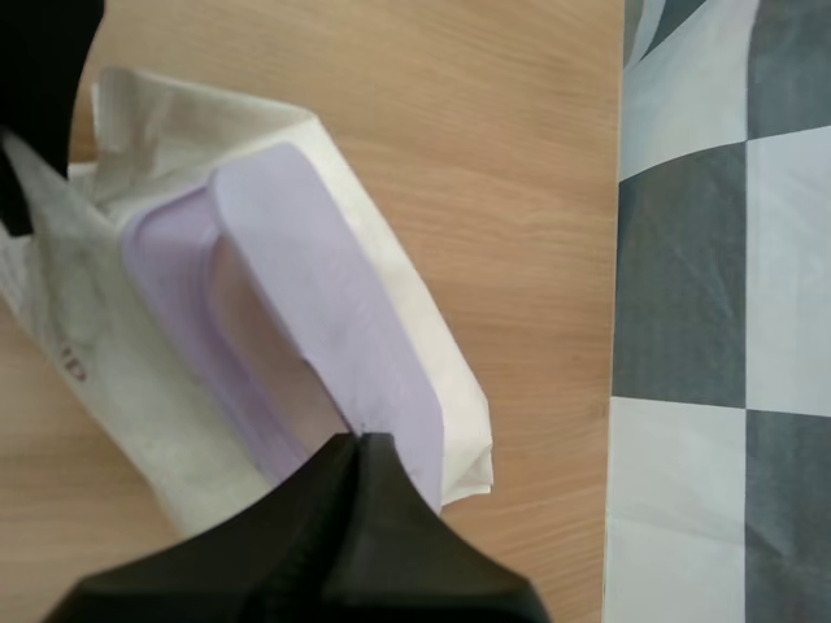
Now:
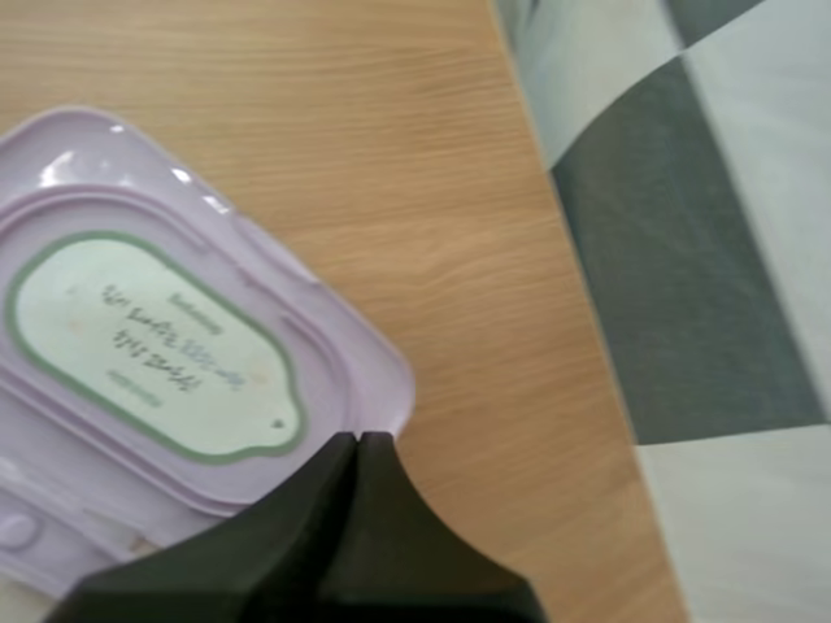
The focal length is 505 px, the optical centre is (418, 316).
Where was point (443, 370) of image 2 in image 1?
[514, 296]
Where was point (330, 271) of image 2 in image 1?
[467, 201]
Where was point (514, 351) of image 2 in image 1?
[559, 302]
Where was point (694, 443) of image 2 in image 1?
[652, 402]
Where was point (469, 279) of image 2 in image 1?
[547, 242]
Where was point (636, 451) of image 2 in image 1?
[610, 398]
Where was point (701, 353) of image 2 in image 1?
[680, 344]
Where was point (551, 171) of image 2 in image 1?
[618, 186]
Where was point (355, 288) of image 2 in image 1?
[478, 219]
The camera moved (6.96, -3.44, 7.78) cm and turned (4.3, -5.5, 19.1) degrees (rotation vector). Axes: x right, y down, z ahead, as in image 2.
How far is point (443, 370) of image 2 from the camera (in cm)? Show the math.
Same point in image 1: (514, 296)
Lens distortion: small
Corrected for the turn = (514, 296) rotated by (-4.3, 5.5, -19.1) degrees = (558, 294)
Disparity in x = 558 - 443 = 115 px
Pixels from centre = 558 - 418 = 140 px
Depth = (focal length × move right - pixels from centre × move ahead) / disparity = (505 × 6.96 - 140 × 7.78) / 115 = (3514.8 - 1089.2) / 115 = 2425.6 / 115 = 21.1 cm
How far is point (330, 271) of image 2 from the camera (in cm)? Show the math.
Same point in image 1: (467, 201)
Lens distortion: small
Corrected for the turn = (467, 201) rotated by (-4.3, 5.5, -19.1) degrees = (480, 221)
Disparity in x = 480 - 330 = 150 px
Pixels from centre = 480 - 418 = 62 px
Depth = (focal length × move right - pixels from centre × move ahead) / disparity = (505 × 6.96 - 62 × 7.78) / 150 = (3514.8 - 482.36) / 150 = 3032.44 / 150 = 20.2 cm
